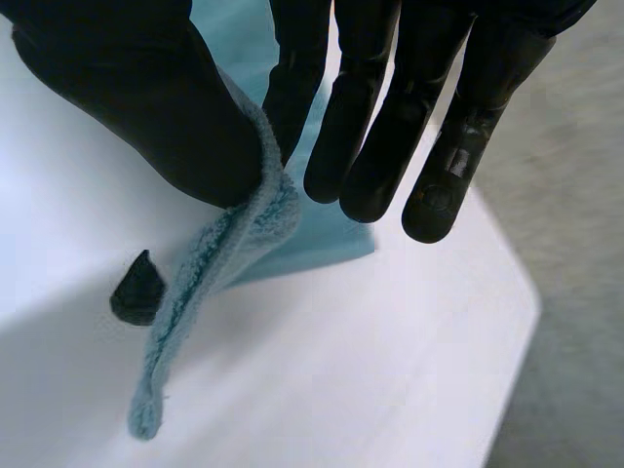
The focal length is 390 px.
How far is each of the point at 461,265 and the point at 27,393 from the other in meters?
0.509

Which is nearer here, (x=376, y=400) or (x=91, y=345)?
(x=91, y=345)

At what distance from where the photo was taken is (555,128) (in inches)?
23.36

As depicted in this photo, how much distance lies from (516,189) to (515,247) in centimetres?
10.7

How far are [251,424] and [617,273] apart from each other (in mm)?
636

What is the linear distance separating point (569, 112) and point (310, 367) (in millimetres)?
552

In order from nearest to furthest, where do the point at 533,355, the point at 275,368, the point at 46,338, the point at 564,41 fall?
the point at 46,338 → the point at 275,368 → the point at 564,41 → the point at 533,355

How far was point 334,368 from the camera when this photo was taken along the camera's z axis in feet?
1.113

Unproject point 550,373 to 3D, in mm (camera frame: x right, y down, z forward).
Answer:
(466, 276, 733)

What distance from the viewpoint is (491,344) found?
52.6 centimetres

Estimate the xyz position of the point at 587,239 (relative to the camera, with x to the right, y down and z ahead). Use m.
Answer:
(0.454, 0.014, 0.619)

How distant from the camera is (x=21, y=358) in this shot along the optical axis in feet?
0.682

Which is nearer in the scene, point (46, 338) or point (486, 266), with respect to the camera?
point (46, 338)

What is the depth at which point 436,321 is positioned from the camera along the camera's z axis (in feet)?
1.502

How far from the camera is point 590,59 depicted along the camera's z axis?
1.773ft

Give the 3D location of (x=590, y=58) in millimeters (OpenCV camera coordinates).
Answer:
(400, -245, 540)

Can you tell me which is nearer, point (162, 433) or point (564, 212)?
point (162, 433)

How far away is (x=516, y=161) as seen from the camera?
644mm

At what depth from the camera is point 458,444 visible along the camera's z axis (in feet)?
1.361

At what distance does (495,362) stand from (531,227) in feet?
0.897

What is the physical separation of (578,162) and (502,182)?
0.114 meters

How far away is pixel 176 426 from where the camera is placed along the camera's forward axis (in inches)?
9.68

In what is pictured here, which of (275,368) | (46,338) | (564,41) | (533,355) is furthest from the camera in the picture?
(533,355)
